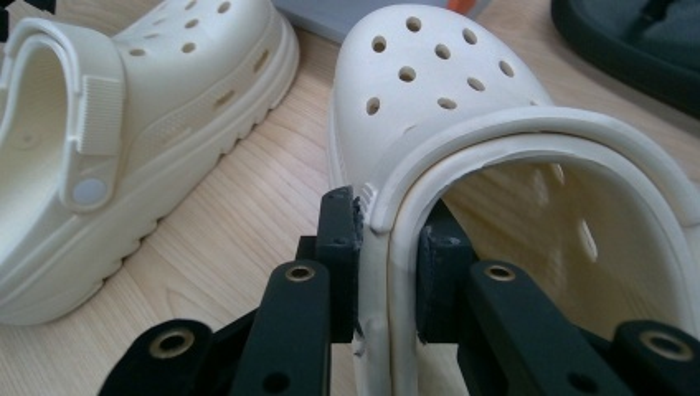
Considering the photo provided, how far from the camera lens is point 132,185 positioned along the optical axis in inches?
8.05

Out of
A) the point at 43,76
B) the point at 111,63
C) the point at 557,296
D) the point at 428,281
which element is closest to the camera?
the point at 428,281

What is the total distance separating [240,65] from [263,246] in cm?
11.3

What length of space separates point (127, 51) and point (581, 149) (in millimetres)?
211

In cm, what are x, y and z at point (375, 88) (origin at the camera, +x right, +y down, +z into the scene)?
(1.0, -4.0, 13.2)

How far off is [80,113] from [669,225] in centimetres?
22.4

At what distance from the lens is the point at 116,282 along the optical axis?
21.9 centimetres

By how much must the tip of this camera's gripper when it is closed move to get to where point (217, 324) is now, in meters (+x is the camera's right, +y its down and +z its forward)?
(-0.081, 0.062, 0.082)

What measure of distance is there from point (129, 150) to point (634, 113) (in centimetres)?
28.4

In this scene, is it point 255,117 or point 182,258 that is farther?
point 255,117

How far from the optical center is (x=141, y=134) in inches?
7.72

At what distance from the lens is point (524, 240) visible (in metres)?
0.161

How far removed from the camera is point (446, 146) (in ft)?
0.270

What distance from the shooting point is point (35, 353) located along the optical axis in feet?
0.683

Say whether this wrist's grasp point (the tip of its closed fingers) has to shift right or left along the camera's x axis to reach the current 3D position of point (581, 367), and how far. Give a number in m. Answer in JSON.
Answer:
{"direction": "right", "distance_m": 0.023}

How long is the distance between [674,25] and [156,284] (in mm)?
334

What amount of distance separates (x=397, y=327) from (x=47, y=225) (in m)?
0.191

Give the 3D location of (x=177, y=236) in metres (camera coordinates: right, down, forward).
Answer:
(-0.108, 0.025, 0.225)

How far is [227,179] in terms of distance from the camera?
0.781 feet

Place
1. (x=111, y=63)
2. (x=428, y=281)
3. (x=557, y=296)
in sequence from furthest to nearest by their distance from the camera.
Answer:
(x=111, y=63), (x=557, y=296), (x=428, y=281)

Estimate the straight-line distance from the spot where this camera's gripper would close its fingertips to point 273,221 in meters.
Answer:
0.118

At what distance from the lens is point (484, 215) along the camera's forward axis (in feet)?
0.557

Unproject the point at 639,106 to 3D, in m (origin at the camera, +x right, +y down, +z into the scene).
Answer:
(0.166, -0.052, 0.204)

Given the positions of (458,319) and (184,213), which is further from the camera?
(184,213)

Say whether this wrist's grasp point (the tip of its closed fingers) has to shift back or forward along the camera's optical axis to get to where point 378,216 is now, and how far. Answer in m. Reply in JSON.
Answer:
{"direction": "back", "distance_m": 0.030}

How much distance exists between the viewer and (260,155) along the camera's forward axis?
241mm

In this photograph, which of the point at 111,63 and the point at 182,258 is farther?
the point at 182,258
